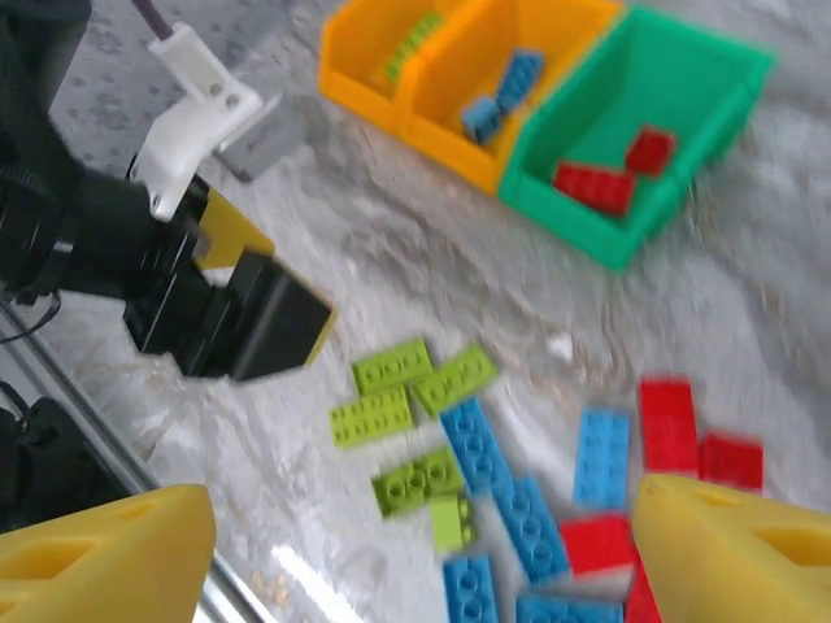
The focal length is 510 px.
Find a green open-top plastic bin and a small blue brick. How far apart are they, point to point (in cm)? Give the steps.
Green open-top plastic bin: pixel (665, 74), depth ≈ 41.4 cm
Small blue brick: pixel (526, 518), depth ≈ 33.0 cm
Offset across the image ≈ 35.7 cm
Depth offset = 41.4 − 33.0 = 8.4 cm
Straight-line distance = √(offset across the image² + depth offset²) = √(35.7² + 8.4²) = 36.7 cm
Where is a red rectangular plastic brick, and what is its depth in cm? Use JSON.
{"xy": [599, 541], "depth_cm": 30.9}
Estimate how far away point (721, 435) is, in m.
0.32
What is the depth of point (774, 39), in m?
0.45
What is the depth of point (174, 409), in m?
0.46
